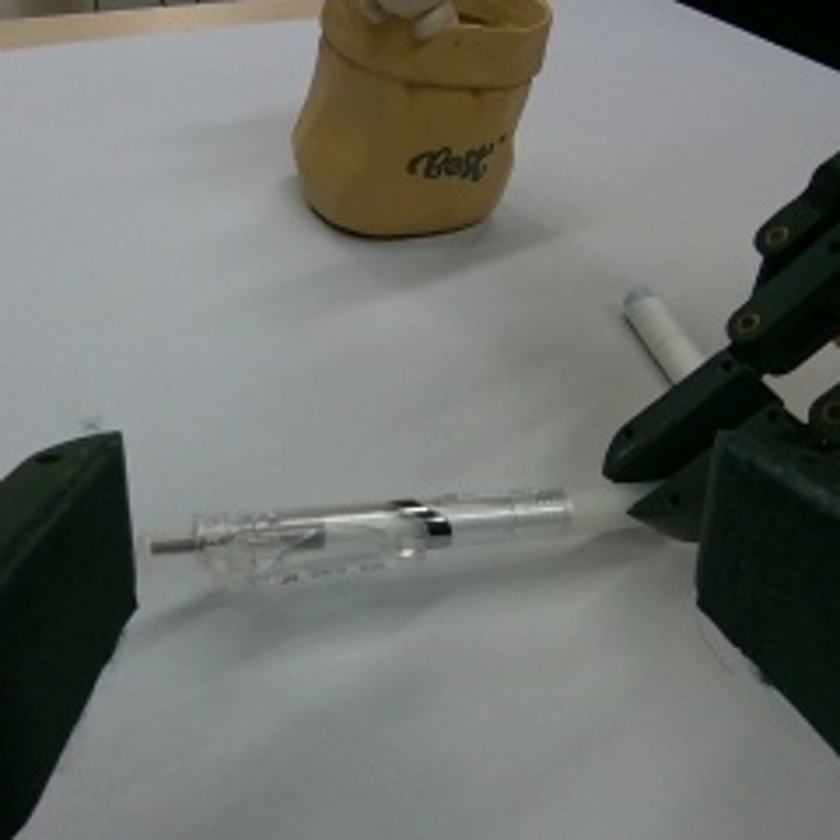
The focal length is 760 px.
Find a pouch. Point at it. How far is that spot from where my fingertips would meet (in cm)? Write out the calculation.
Where the fingertips would meet: pixel (421, 471), depth ≈ 11.4 cm
Pouch: pixel (421, 110), depth ≈ 24.9 cm
Ahead = object depth − fingertip depth = 24.9 − 11.4 = 13.5 cm
Right of the fingertips ≈ 1.2 cm
Down from the fingertips ≈ -11.0 cm
Total distance = √(ahead² + right² + down²) = √(13.5² + 1.2² + (-11.0)²) = 17.5 cm
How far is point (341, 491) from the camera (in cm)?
19.7
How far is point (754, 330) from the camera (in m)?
0.175
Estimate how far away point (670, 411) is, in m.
0.182
